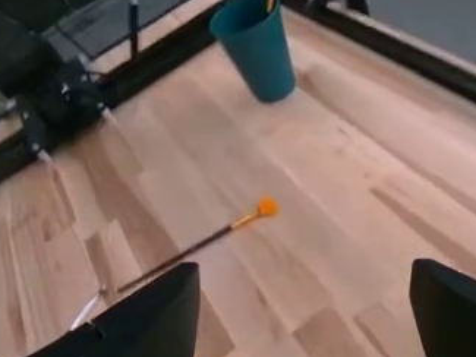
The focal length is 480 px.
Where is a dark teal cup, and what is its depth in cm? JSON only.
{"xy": [267, 79], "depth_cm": 55.1}
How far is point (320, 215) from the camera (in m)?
0.445
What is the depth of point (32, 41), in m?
0.608
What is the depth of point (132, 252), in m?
0.500
